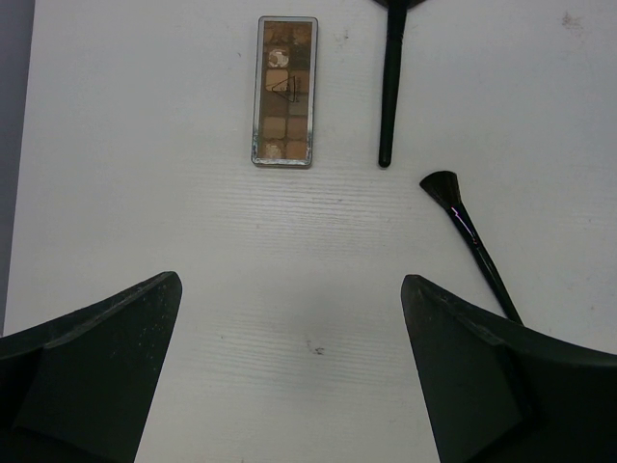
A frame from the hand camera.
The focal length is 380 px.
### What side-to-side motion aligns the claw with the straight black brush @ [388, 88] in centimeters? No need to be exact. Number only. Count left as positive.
-8

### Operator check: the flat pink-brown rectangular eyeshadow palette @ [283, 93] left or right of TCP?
left

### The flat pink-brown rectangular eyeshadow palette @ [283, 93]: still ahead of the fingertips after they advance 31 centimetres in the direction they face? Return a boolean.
false

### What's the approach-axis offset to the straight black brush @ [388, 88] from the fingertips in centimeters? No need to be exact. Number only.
22

